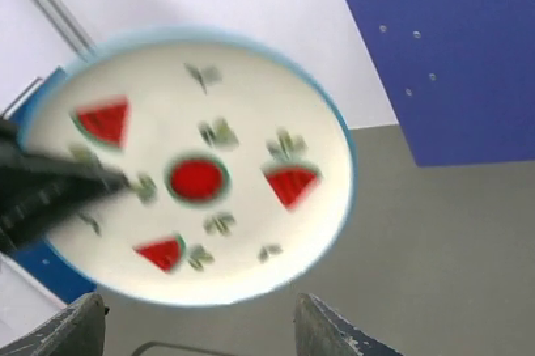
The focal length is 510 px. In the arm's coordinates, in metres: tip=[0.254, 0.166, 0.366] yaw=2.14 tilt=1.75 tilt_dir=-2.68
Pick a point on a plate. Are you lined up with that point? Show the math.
Plate: at (233, 148)
Going straight down, the gripper lands: below the picture
Offset right in the picture ≈ -0.007 m
Offset up in the picture ≈ 0.172 m
Picture right, in the arm's axes = (cos(yaw), sin(yaw)) = (cos(2.14), sin(2.14)) = (-0.539, 0.842)
Picture up, in the arm's axes = (-sin(yaw), cos(yaw)) = (-0.842, -0.539)
Move = offset right * picture right + offset up * picture up = -0.007 * (-0.539, 0.842) + 0.172 * (-0.842, -0.539) = (-0.141, -0.099) m
Target = tip + move = (0.254, 0.166) + (-0.141, -0.099) = (0.113, 0.067) m
Length of the move = sqrt((-0.141)^2 + (-0.099)^2) = 0.172 m
Lined up (within 0.02 m)? 0.172 >= 0.02, so no
